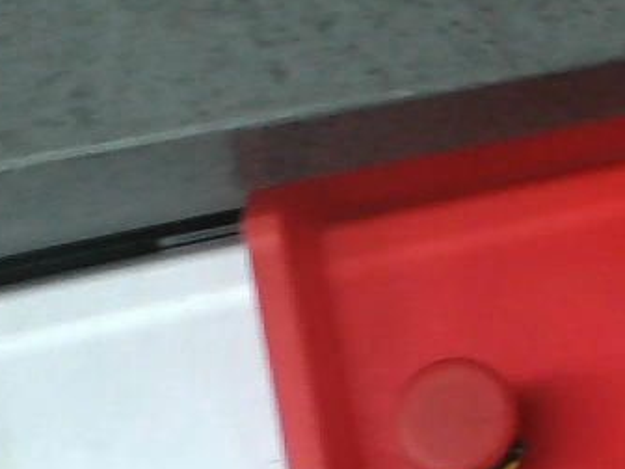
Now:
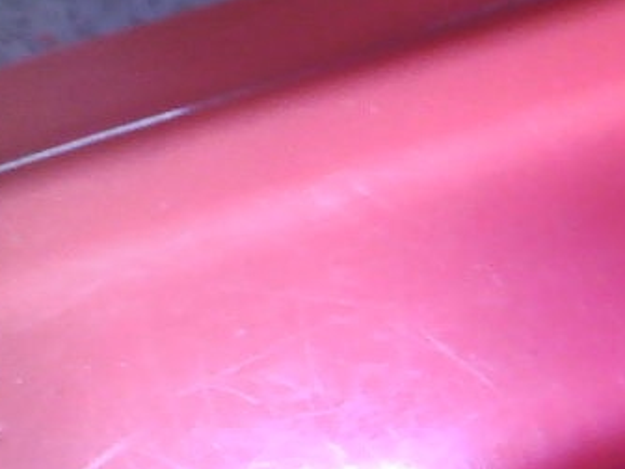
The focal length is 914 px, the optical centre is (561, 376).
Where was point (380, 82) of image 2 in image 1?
[567, 189]
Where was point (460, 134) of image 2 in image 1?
[599, 212]
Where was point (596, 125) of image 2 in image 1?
out of view
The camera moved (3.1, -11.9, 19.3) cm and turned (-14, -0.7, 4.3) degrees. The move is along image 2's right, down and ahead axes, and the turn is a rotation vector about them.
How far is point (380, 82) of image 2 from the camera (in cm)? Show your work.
In image 1: (567, 189)
Lens distortion: small
Without the rotation = (567, 189) rotated by (14, 0.7, -4.3) degrees = (555, -61)
Shift in x = 555 - 380 = 175 px
Pixels from centre = 555 - 561 = -6 px
Depth = (focal length * move right - pixels from centre * move ahead) / shift = (914 * 3.1 - (-6) * 19.3) / 175 = (2833.4 - (-115.8)) / 175 = 2949.2 / 175 = 16.9 cm
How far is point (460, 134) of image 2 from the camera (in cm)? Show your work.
In image 1: (599, 212)
Lens distortion: small
Without the rotation = (599, 212) rotated by (14, 0.7, -4.3) degrees = (591, -37)
Shift in y = -37 - 134 = -171 px
Pixels from centre = -37 - 376 = -413 px
Depth = (focal length * move down - pixels from centre * move ahead) / shift = (914 * (-11.9) - (-413) * 19.3) / (-171) = (-10876.6 - (-7970.9)) / (-171) = -2905.7 / (-171) = 17.0 cm
